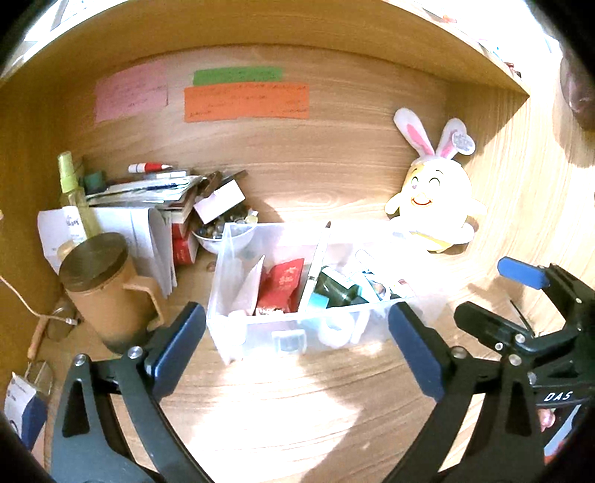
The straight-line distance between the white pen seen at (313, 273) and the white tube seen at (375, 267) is eleven centimetres.
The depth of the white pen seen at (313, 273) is twenty-six centimetres.
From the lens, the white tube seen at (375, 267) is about thirty-two centimetres away.
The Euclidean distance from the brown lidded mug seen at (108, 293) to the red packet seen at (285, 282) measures twenty-one centimetres.
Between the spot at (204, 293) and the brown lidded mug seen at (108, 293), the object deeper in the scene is the spot at (204, 293).
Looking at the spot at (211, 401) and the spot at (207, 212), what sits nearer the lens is the spot at (211, 401).
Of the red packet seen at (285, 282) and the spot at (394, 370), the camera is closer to the spot at (394, 370).
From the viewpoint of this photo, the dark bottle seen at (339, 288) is twenty-five centimetres away.
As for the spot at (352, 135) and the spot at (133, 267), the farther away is the spot at (352, 135).
